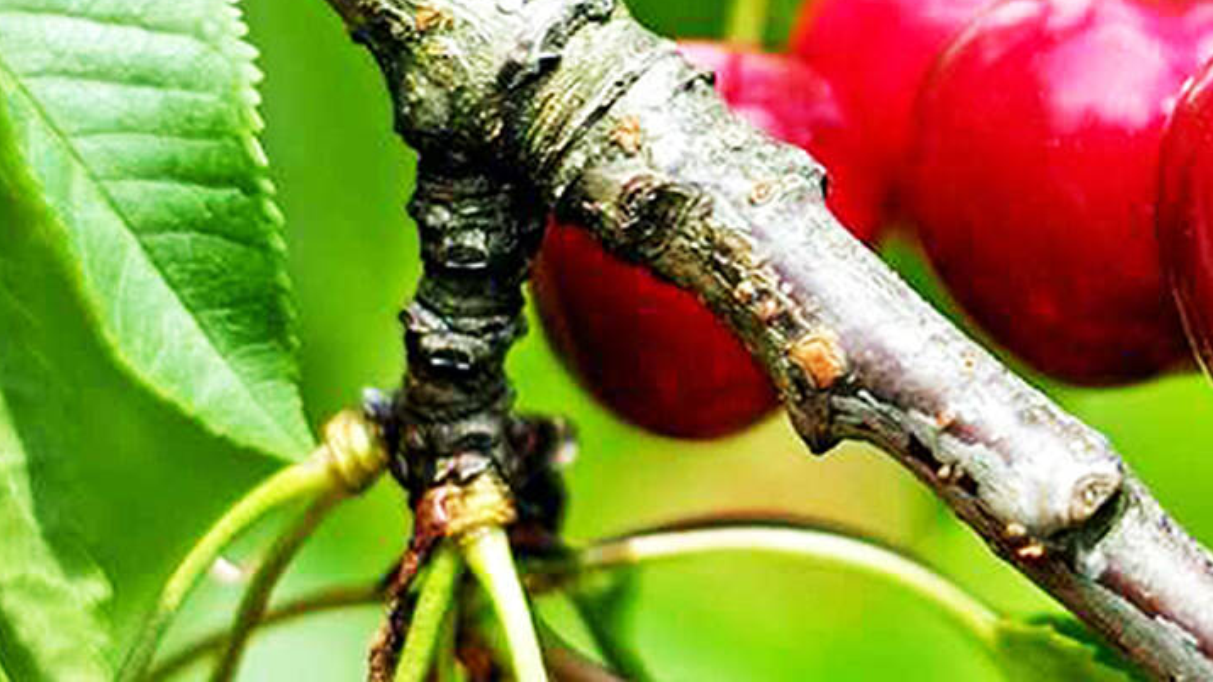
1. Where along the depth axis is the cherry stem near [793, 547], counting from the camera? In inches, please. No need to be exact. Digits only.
11
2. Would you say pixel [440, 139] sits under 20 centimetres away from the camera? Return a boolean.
False
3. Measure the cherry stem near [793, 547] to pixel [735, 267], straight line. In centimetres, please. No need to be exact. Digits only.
3
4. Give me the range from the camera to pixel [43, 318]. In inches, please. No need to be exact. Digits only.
10
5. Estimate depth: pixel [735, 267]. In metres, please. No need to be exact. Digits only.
0.24
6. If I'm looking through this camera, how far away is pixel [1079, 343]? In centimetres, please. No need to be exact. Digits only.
27
